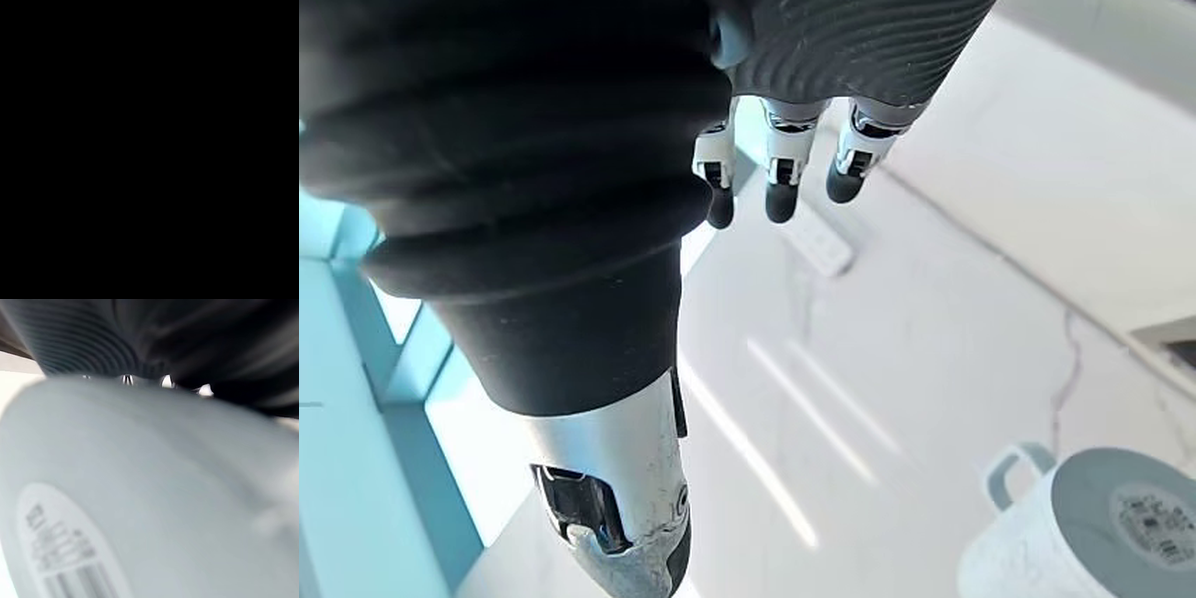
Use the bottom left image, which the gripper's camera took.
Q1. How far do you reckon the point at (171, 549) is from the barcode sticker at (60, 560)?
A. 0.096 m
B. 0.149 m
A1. B.

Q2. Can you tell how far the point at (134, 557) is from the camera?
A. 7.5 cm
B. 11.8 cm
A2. A.

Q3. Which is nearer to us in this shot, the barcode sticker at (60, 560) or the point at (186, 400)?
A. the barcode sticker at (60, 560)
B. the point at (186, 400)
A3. B.

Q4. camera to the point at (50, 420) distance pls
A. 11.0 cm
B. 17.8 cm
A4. A.

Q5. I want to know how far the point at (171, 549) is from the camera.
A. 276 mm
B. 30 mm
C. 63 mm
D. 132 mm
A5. C.

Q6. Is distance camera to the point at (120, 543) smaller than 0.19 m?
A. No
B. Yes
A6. B.

